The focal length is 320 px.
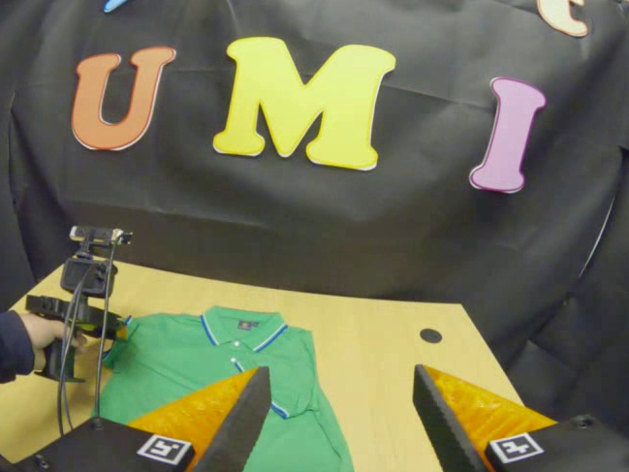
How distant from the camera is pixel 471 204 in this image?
0.65 metres

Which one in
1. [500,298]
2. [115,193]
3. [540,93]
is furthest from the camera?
[500,298]

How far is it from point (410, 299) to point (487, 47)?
2.527 ft

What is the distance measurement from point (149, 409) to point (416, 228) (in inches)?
26.83

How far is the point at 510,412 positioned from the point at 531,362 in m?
1.00

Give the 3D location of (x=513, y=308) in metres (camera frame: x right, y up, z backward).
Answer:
(0.589, -0.248, -0.764)

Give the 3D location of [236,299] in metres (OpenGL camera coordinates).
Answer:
(-0.187, -0.173, -0.714)

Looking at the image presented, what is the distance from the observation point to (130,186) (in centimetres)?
67.1

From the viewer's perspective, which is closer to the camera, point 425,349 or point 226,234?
point 425,349

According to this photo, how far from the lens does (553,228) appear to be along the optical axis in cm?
64.6

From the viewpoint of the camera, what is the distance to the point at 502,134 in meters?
0.57

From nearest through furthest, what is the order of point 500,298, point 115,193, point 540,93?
point 540,93 < point 115,193 < point 500,298

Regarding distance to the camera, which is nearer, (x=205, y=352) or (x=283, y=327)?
(x=205, y=352)

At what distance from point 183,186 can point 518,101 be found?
816mm

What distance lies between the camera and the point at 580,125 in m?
0.53

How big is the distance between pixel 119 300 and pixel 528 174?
104.1cm

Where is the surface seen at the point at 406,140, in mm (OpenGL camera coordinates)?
(193, 233, -610)

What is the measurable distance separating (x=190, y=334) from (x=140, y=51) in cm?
76.4

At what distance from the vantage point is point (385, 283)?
2.521ft

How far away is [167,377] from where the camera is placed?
441 mm

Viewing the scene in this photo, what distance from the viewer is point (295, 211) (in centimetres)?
68.5

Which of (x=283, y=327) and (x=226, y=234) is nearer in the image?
(x=283, y=327)

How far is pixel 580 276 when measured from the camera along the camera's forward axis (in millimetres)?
654
